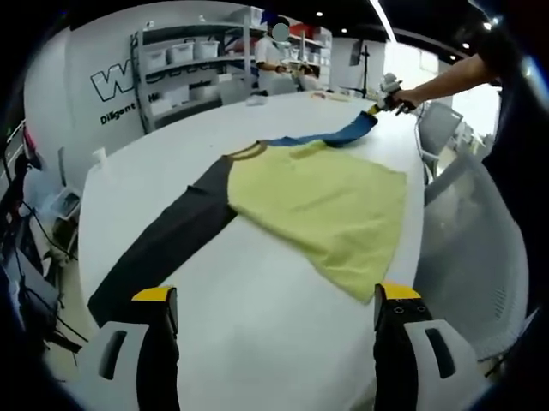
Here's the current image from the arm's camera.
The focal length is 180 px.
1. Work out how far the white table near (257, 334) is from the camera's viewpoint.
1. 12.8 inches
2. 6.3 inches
2
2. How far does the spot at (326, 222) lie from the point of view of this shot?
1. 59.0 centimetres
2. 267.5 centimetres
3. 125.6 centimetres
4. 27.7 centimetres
4
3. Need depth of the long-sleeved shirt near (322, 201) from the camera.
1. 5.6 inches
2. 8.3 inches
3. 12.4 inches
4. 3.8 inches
3
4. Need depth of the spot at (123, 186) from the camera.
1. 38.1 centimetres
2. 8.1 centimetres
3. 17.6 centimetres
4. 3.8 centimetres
1
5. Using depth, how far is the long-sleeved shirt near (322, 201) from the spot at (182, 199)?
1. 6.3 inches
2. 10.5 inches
2
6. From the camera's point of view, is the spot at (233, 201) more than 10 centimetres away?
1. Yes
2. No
1
